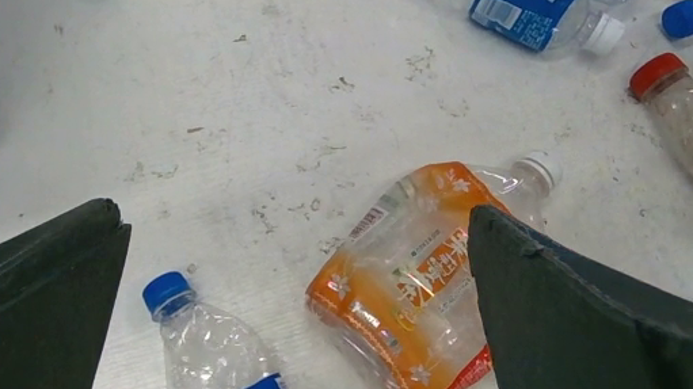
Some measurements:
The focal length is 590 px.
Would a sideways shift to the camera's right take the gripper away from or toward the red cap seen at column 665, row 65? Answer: toward
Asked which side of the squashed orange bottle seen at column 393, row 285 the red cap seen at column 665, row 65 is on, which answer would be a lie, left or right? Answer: left
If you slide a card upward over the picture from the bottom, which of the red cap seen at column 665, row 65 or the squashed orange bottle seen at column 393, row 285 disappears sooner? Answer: the squashed orange bottle
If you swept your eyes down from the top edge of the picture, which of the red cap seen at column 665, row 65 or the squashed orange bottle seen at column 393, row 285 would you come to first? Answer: the red cap
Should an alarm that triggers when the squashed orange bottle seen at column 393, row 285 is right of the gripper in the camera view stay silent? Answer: no
